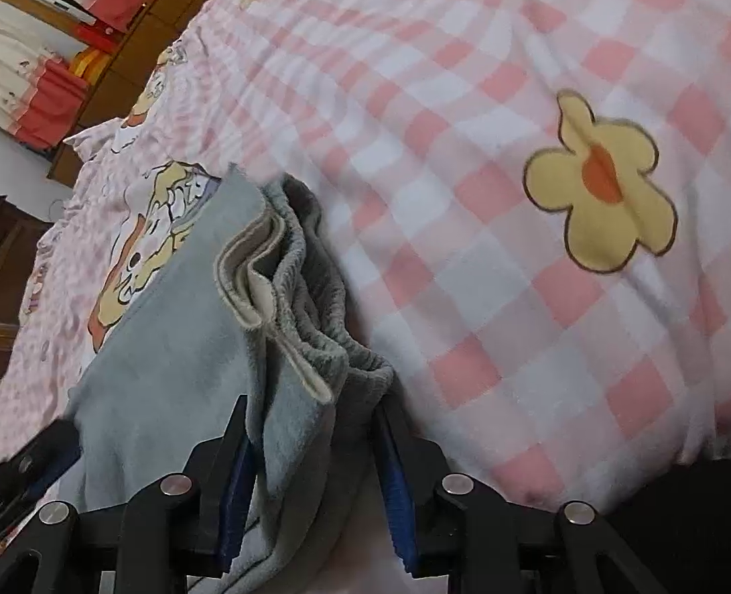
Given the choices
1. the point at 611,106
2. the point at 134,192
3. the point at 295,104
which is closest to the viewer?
the point at 611,106

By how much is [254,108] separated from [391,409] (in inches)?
9.96

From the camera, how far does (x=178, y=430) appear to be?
15.6cm

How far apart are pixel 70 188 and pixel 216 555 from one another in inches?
106.04

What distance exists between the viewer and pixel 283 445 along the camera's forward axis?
97mm

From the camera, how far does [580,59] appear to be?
101mm

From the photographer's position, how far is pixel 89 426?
0.202 metres

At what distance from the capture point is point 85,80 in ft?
5.510

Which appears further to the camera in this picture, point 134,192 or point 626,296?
point 134,192

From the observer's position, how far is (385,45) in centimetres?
16.9

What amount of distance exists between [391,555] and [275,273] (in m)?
0.094

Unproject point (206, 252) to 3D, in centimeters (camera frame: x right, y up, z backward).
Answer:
(-6.7, 1.9, -16.5)

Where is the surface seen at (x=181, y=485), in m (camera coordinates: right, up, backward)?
(-0.037, -0.039, -0.073)

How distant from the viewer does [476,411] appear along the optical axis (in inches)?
4.04

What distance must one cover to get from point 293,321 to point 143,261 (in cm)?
26.1

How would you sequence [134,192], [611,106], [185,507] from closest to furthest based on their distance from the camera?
[185,507], [611,106], [134,192]

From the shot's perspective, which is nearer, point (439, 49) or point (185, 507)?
point (185, 507)

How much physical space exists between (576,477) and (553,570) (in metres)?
0.031

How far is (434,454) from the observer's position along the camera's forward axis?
0.091 metres

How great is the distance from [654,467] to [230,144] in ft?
0.987

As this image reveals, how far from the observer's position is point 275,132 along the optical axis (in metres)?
0.224

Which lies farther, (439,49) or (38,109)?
(38,109)

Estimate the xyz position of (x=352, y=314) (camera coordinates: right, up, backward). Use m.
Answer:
(-0.004, -0.006, -0.137)
